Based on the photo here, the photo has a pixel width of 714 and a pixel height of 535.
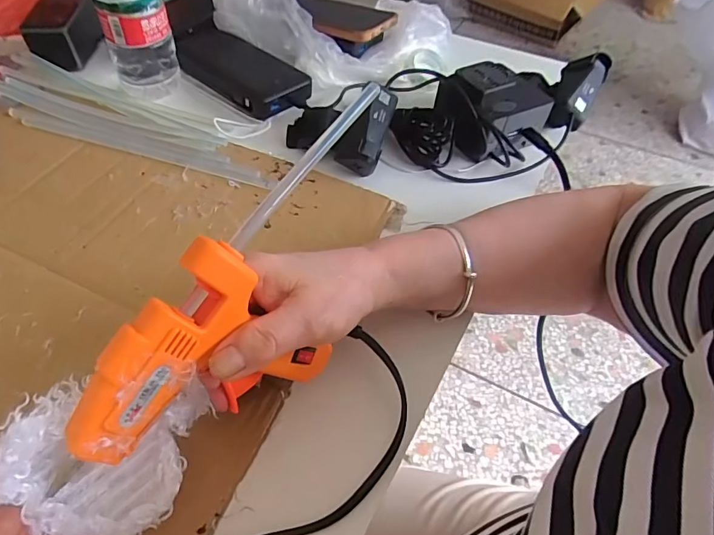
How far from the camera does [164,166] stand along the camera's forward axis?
402 mm

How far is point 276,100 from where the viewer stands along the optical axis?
0.450 m

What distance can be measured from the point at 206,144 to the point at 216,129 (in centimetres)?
3.9

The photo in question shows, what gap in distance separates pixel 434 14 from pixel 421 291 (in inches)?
14.39

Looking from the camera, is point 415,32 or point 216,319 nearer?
point 216,319

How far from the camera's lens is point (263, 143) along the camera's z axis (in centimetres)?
43.2

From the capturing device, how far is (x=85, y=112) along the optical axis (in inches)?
17.12

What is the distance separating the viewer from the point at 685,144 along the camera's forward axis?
1.914m

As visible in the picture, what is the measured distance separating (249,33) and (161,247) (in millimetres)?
291

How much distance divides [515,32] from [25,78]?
2445mm

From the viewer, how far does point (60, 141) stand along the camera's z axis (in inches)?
16.29

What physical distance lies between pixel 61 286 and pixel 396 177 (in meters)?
0.288

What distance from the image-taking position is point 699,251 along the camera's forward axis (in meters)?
0.266

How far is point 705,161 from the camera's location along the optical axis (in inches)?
72.98

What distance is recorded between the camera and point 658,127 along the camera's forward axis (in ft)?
6.437

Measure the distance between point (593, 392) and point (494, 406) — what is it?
0.834 ft

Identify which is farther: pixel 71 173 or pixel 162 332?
pixel 71 173

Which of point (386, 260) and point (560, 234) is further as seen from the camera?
point (560, 234)

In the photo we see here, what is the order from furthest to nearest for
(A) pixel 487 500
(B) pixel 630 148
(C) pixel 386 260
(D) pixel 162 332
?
(B) pixel 630 148, (A) pixel 487 500, (C) pixel 386 260, (D) pixel 162 332

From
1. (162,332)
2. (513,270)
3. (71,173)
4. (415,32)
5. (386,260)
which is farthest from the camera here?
(415,32)

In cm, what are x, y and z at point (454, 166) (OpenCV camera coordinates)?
(8.4, -9.1, 43.3)

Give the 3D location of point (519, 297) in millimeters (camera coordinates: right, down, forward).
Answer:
(102, 20, 313)

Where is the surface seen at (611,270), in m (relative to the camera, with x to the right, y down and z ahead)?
(0.158, 0.003, 0.314)
